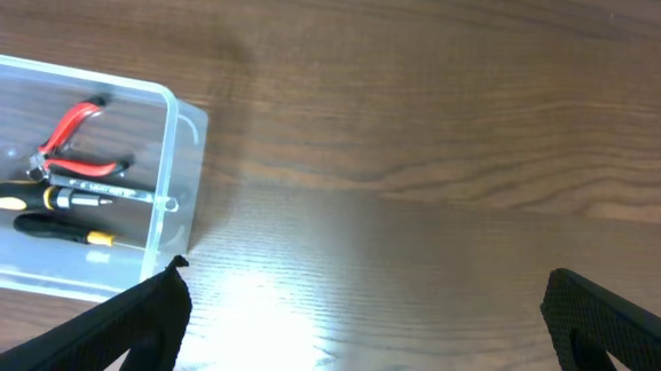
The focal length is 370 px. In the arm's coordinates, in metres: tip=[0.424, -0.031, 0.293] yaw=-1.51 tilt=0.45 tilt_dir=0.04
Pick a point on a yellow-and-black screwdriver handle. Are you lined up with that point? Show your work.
Yellow-and-black screwdriver handle: pixel (26, 195)
Spot straight below the gripper: (361, 202)
Offset right in the picture ~ -0.343 m
Offset up in the picture ~ 0.005 m
Picture right, in the arm's axes = (cos(yaw), sin(yaw)) = (cos(-1.51), sin(-1.51)) = (0.061, -0.998)
Picture up, in the arm's axes = (-sin(yaw), cos(yaw)) = (0.998, 0.061)
Move = offset right * picture right + offset up * picture up = -0.343 * (0.061, -0.998) + 0.005 * (0.998, 0.061) = (-0.016, 0.343) m
Target = tip + move = (0.424, -0.031) + (-0.016, 0.343) = (0.408, 0.312) m
Distance to move = sqrt((-0.016)**2 + 0.343**2) = 0.343 m
Lined up (within 0.02 m)? 0.343 >= 0.02, so no
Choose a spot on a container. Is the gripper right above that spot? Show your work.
Container: pixel (149, 128)
Spot straight below the gripper: (361, 202)
Offset right in the picture ~ -0.230 m
Offset up in the picture ~ 0.076 m
Picture right, in the arm's axes = (cos(yaw), sin(yaw)) = (cos(-1.51), sin(-1.51)) = (0.061, -0.998)
Picture up, in the arm's axes = (-sin(yaw), cos(yaw)) = (0.998, 0.061)
Move = offset right * picture right + offset up * picture up = -0.230 * (0.061, -0.998) + 0.076 * (0.998, 0.061) = (0.062, 0.234) m
Target = tip + move = (0.424, -0.031) + (0.062, 0.234) = (0.486, 0.203) m
Distance to move = sqrt(0.062**2 + 0.234**2) = 0.242 m
Lined up (within 0.02 m)? 0.242 >= 0.02, so no
